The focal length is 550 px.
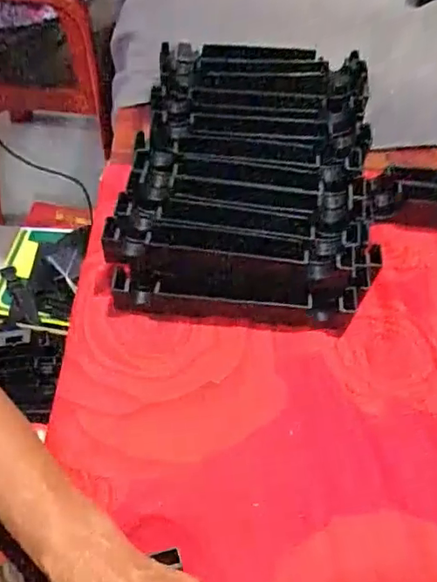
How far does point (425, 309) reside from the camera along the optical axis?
482 mm

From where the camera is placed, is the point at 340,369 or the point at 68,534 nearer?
the point at 68,534

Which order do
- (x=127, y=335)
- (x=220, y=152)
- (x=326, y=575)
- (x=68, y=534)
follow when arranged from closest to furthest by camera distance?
(x=68, y=534) < (x=326, y=575) < (x=127, y=335) < (x=220, y=152)

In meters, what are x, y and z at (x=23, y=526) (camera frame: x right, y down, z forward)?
(-0.119, 0.144, 0.310)

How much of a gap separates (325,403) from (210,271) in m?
0.138

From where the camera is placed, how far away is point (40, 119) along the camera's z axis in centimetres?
147.2

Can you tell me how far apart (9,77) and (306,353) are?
0.810 meters

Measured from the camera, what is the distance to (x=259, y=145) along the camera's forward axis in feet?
1.696

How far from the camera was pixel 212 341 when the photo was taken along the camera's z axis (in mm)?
454

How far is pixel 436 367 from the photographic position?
17.84 inches

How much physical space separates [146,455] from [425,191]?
0.356 metres

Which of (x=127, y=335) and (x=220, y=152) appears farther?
(x=220, y=152)

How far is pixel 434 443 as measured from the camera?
16.36 inches

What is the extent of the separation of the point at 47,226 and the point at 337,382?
32.58 inches

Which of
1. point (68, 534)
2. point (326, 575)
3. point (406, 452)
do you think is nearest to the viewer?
point (68, 534)

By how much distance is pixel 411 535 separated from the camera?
371 mm

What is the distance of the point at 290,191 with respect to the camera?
1.603 ft

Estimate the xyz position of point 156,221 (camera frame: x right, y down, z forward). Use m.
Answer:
(-0.052, -0.052, 0.459)

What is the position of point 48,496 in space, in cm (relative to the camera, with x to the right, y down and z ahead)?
(-10.5, 12.8, 31.8)

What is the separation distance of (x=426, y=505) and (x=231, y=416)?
5.99 inches

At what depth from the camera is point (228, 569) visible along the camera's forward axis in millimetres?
348

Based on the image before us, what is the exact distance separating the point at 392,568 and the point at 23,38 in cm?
92.7
